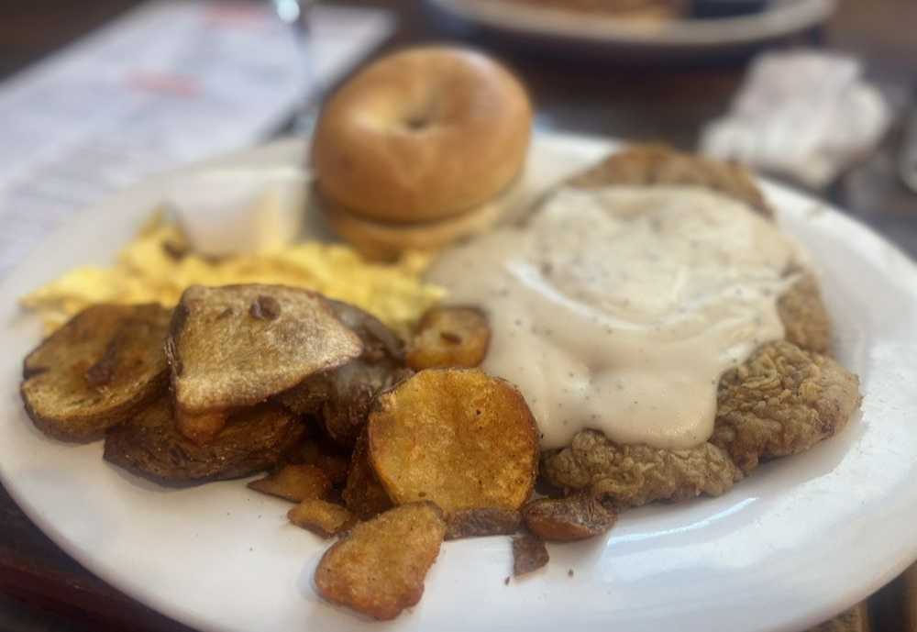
Tell me the actual length of the scrambled egg.
17.5 cm, roughly.
the bagel at (421, 136), width
I'd put it at 10.0 cm.
How far is it from the bagel at (421, 136) over to the scrambled egg at (281, 265)?
Straight line: 8.3 cm.
Does the white napkin measure wider than 6 cm across?
yes
Guess the length of the fried potato slice at (196, 460).
My estimate is 6.7 cm.
